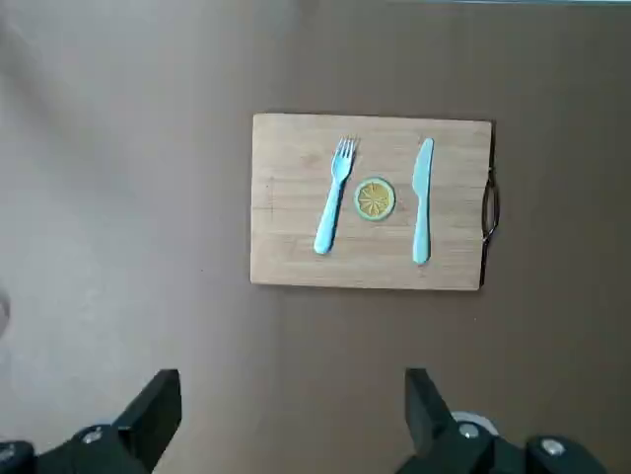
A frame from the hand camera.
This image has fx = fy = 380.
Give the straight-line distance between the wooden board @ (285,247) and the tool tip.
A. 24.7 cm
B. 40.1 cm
B.
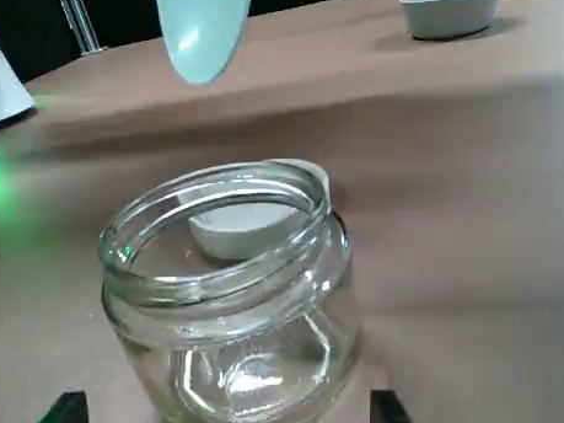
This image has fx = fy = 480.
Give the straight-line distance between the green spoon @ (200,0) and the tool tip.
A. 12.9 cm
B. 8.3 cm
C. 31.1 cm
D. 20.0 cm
C.
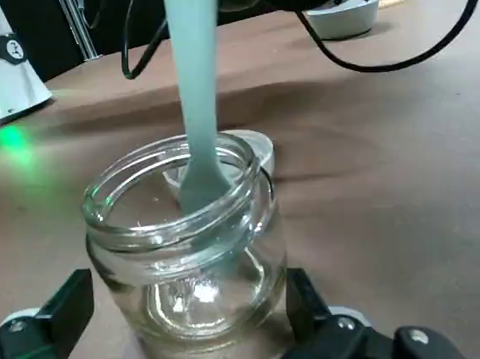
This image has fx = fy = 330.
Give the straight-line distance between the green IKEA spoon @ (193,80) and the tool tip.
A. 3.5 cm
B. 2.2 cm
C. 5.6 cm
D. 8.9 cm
D.
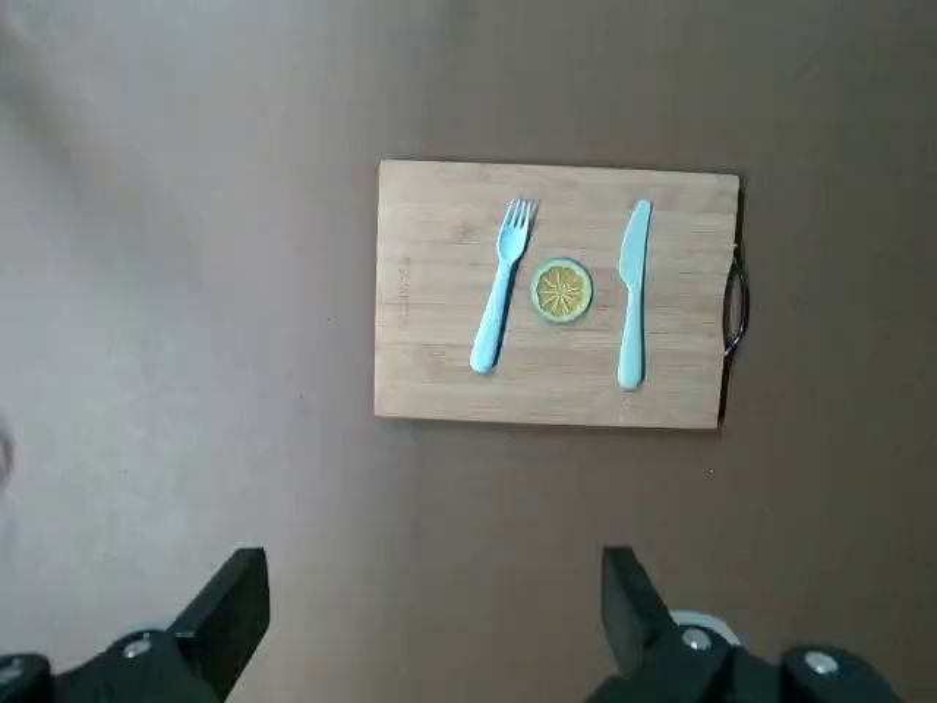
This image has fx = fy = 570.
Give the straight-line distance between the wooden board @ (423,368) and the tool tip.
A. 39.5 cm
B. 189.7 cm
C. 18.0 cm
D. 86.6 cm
A.
